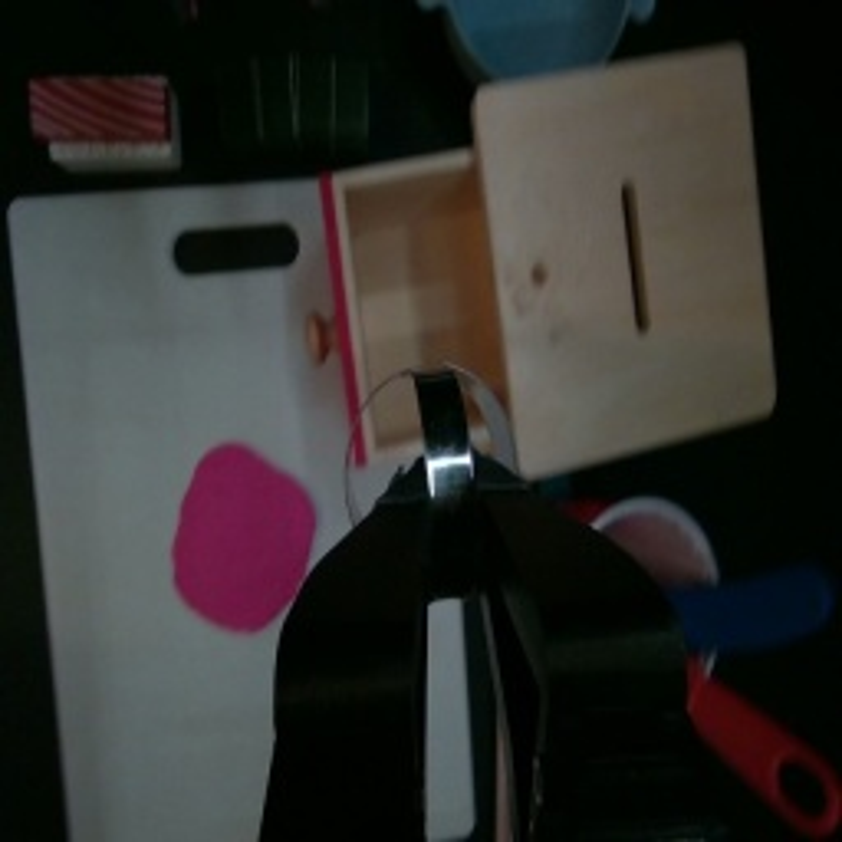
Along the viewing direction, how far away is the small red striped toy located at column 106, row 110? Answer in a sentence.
The camera is 31.0 centimeters from the small red striped toy located at column 106, row 110.

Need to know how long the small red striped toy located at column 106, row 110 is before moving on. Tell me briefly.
About 8.4 centimeters, I think.

